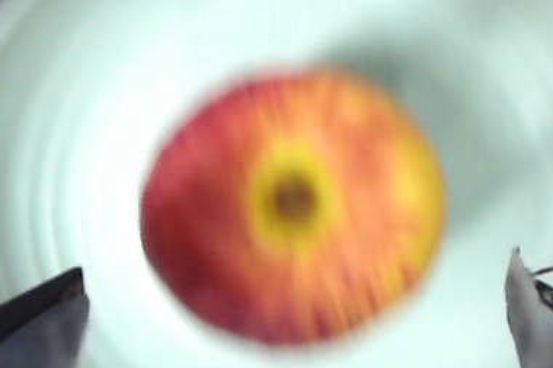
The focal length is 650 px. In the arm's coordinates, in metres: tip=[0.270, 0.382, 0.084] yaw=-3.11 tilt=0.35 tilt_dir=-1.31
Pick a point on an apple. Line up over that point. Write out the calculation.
Apple: pixel (291, 204)
Spot straight below the gripper: (303, 281)
Offset right in the picture: about -0.002 m
Offset up in the picture: about 0.016 m
Picture right, in the arm's axes = (cos(yaw), sin(yaw)) = (cos(-3.11), sin(-3.11)) = (-1.000, -0.032)
Picture up, in the arm's axes = (-sin(yaw), cos(yaw)) = (0.032, -1.000)
Move = offset right * picture right + offset up * picture up = -0.002 * (-1.000, -0.032) + 0.016 * (0.032, -1.000) = (0.003, -0.016) m
Goal = tip + move = (0.270, 0.382) + (0.003, -0.016) = (0.273, 0.366) m
Distance to move = sqrt(0.003^2 + (-0.016)^2) = 0.016 m
Lined up before moving (within 0.02 m)? 0.016 < 0.02, so yes
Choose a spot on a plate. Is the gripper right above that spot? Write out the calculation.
Plate: pixel (86, 29)
Spot straight below the gripper: (303, 281)
Offset right in the picture: about -0.069 m
Offset up in the picture: about 0.062 m
Picture right, in the arm's axes = (cos(yaw), sin(yaw)) = (cos(-3.11), sin(-3.11)) = (-1.000, -0.032)
Picture up, in the arm's axes = (-sin(yaw), cos(yaw)) = (0.032, -1.000)
Move = offset right * picture right + offset up * picture up = -0.069 * (-1.000, -0.032) + 0.062 * (0.032, -1.000) = (0.071, -0.060) m
Goal = tip + move = (0.270, 0.382) + (0.071, -0.060) = (0.341, 0.322) m
Distance to move = sqrt(0.071^2 + (-0.060)^2) = 0.093 m
Lined up (within 0.02 m)? 0.093 >= 0.02, so no
